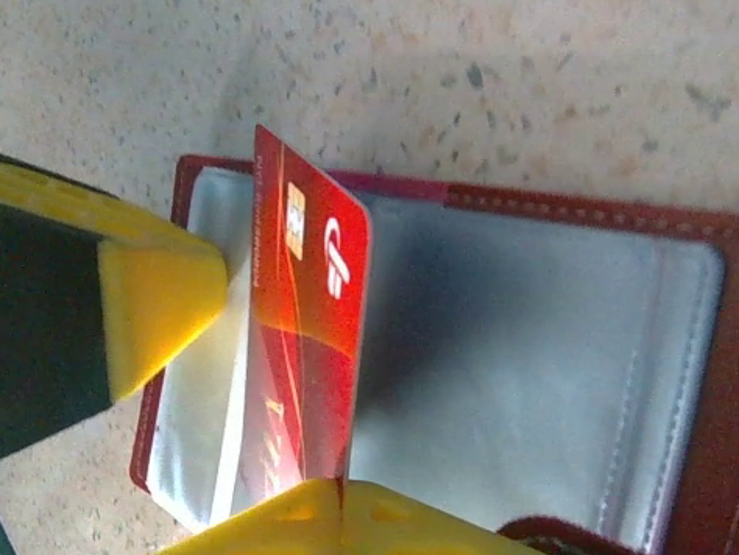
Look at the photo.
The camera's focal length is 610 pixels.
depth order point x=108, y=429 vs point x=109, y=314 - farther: Point x=108, y=429.
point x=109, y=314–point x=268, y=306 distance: 3.1 cm.
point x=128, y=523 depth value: 21.3 cm.
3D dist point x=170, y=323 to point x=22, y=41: 24.8 cm.
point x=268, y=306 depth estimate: 11.7 cm.
